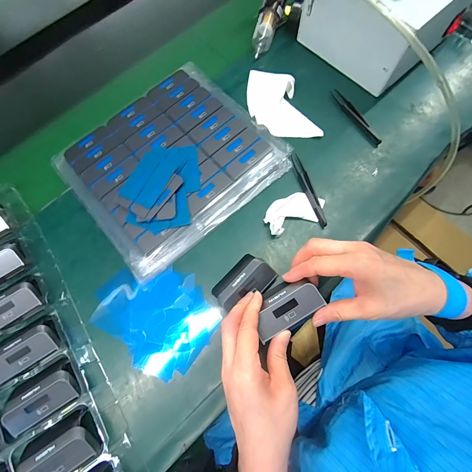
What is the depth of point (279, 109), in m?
0.385
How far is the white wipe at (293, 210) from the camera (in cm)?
34.5
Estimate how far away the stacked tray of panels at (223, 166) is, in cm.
36.8
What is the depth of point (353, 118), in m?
0.381
